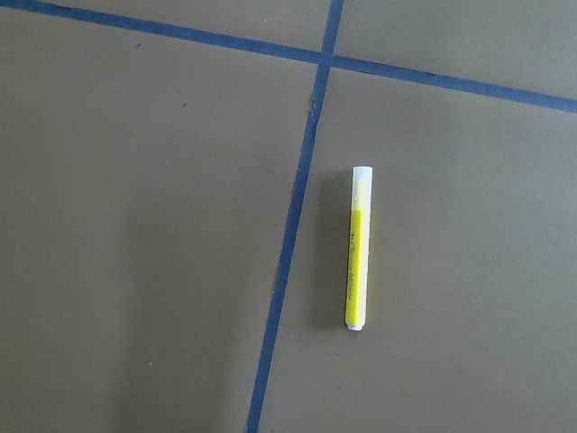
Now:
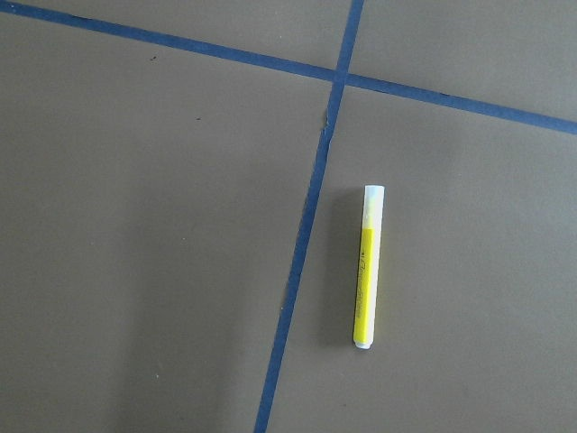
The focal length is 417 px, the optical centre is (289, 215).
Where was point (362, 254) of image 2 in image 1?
[352, 236]
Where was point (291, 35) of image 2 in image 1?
[275, 18]
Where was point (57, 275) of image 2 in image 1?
[47, 265]
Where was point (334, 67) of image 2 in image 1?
[319, 49]
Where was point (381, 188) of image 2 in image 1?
[370, 169]
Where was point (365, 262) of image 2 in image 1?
[355, 243]
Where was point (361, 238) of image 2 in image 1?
[350, 220]
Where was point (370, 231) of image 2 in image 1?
[359, 212]
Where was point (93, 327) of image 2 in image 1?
[84, 316]
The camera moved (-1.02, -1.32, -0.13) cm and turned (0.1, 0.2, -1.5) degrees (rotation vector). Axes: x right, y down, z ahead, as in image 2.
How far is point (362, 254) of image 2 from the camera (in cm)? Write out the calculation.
Match in image 1: (352, 236)
Lens distortion: small
With the camera's turn undone = (352, 236) rotated by (-0.1, -0.2, 1.5) degrees = (350, 238)
Parallax in y = 238 - 254 = -16 px
Pixels from centre = 238 - 215 = 23 px
Depth = (focal length × move down - pixels from centre × move ahead) / parallax = (417 × (-1.32) - 23 × (-0.13)) / (-16) = (-550.44 - (-2.99)) / (-16) = -547.45 / (-16) = 34.2 cm
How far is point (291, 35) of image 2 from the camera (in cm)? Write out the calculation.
Match in image 1: (275, 18)
Lens distortion: small
With the camera's turn undone = (275, 18) rotated by (-0.1, -0.2, 1.5) degrees = (279, 19)
Parallax in y = 19 - 35 = -16 px
Pixels from centre = 19 - 215 = -196 px
Depth = (focal length × move down - pixels from centre × move ahead) / parallax = (417 × (-1.32) - (-196) × (-0.13)) / (-16) = (-550.44 - 25.48) / (-16) = -575.92 / (-16) = 36.0 cm
